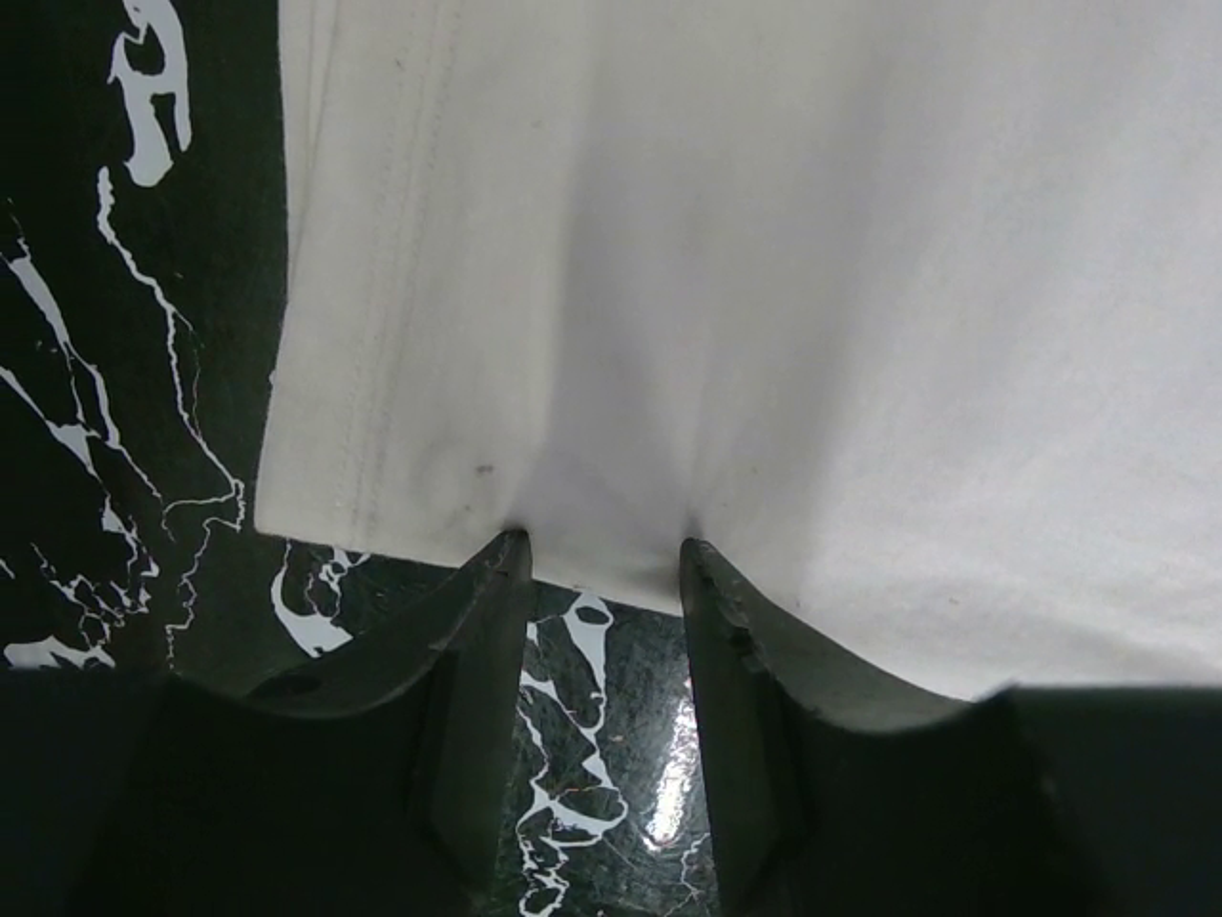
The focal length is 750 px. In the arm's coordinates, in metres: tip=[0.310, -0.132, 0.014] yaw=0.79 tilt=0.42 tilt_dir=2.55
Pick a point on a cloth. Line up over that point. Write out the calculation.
Cloth: at (825, 287)
Going straight down, the gripper lands at: (606, 548)
Error right in the picture ≈ 0.036 m
Error up in the picture ≈ 0.056 m
Picture right, in the arm's axes = (cos(yaw), sin(yaw)) = (cos(0.79), sin(0.79)) = (0.704, 0.710)
Picture up, in the arm's axes = (-sin(yaw), cos(yaw)) = (-0.710, 0.704)
Move = error right * picture right + error up * picture up = 0.036 * (0.704, 0.710) + 0.056 * (-0.710, 0.704) = (-0.014, 0.065) m
Target = tip + move = (0.310, -0.132) + (-0.014, 0.065) = (0.296, -0.067) m
Length of the move = sqrt((-0.014)^2 + 0.065^2) = 0.066 m
Lined up to begin with (within 0.02 m)? 0.066 >= 0.02, so no
